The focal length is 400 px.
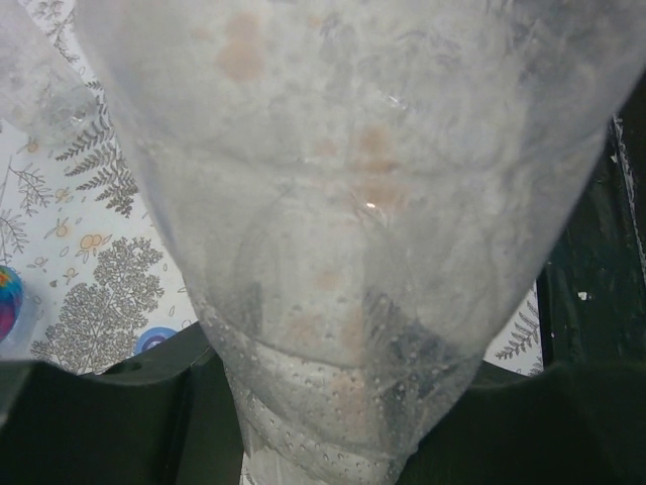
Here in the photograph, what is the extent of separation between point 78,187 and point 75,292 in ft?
0.28

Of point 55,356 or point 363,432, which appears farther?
point 55,356

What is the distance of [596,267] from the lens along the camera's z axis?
0.27m

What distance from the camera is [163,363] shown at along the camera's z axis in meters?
0.08

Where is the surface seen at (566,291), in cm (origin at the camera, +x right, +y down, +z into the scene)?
(17.0, 3.0, 26.4)

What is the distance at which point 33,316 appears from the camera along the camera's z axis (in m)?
0.28

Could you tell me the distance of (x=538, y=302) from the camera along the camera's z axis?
0.862ft

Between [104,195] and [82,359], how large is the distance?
0.12 metres

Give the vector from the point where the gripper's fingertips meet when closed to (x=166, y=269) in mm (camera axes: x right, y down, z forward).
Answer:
(-106, -1, 135)

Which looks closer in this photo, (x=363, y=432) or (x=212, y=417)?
(x=363, y=432)

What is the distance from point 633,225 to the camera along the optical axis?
274 millimetres

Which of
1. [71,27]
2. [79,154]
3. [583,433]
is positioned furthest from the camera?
[71,27]

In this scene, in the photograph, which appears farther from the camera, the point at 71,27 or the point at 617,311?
the point at 71,27

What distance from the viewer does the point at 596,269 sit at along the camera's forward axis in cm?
26.8

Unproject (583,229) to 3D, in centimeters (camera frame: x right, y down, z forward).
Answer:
(19.1, -1.2, 27.8)

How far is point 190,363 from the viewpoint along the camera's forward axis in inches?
3.02

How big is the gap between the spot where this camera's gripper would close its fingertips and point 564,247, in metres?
0.22

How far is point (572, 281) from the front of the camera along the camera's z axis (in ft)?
0.88

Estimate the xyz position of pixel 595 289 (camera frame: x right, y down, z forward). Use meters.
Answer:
(0.189, 0.029, 0.264)

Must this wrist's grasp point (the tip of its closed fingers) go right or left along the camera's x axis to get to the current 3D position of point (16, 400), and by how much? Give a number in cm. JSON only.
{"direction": "left", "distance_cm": 2.5}

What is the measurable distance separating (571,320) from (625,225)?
0.08 metres

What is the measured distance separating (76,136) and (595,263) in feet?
1.35

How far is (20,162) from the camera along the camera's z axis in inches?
12.80

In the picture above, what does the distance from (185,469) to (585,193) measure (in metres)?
0.32

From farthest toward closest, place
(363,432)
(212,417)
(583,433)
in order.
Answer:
(212,417) → (363,432) → (583,433)

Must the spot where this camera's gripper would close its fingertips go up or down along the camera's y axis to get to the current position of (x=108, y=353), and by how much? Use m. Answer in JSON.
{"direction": "down", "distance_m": 0.055}

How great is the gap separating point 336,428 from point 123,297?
0.27 meters
